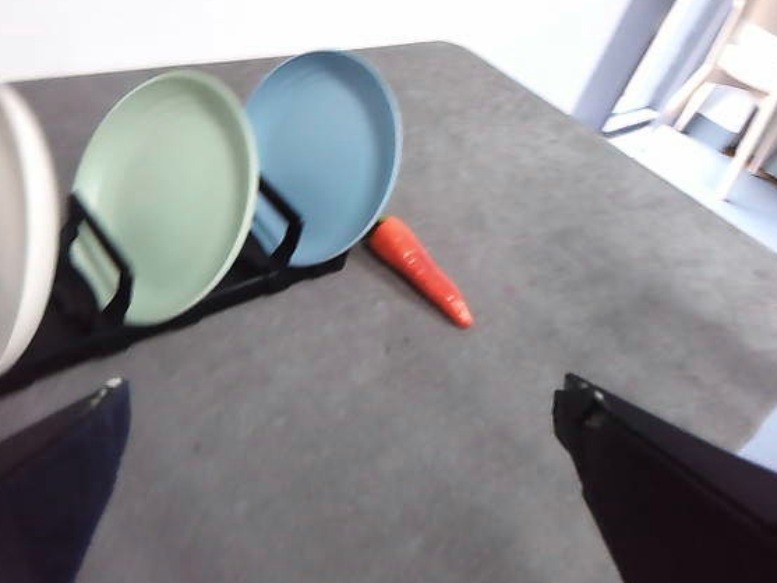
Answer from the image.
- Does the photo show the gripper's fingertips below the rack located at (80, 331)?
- Yes
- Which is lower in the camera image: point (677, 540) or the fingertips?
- Point (677, 540)
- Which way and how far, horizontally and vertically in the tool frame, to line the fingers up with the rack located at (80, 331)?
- Left: 20.4 centimeters; down: 14.3 centimeters
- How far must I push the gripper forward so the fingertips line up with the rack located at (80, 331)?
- Roughly 33.3 centimeters
